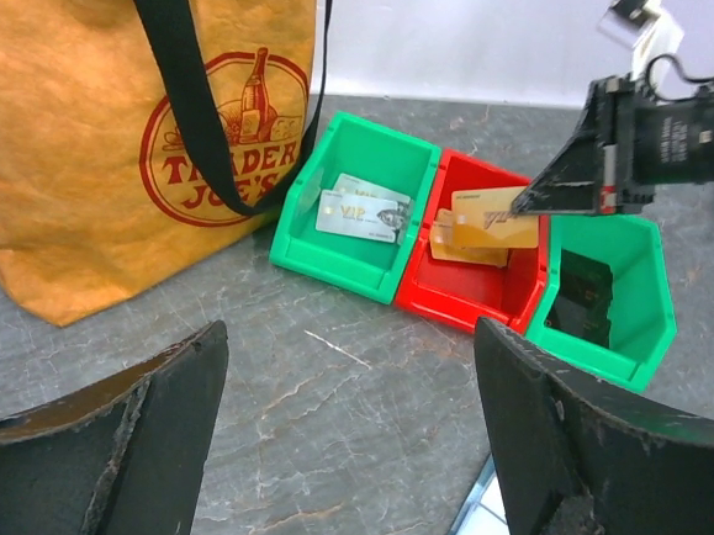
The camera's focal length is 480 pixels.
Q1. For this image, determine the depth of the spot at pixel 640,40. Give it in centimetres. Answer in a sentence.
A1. The spot at pixel 640,40 sits 34 cm from the camera.

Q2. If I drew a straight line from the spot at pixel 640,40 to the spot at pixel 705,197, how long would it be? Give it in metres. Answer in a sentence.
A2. Taking depth into account, the spot at pixel 640,40 and the spot at pixel 705,197 are 0.48 m apart.

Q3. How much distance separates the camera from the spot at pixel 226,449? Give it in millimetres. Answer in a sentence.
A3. The spot at pixel 226,449 lies at roughly 364 mm from the camera.

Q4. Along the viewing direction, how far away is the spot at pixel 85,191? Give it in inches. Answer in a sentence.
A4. Seen from the camera, the spot at pixel 85,191 lies at a depth of 14 in.

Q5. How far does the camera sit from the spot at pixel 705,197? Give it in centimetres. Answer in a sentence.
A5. The range from the camera to the spot at pixel 705,197 is 70 cm.

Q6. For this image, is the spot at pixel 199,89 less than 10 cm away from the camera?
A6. No.

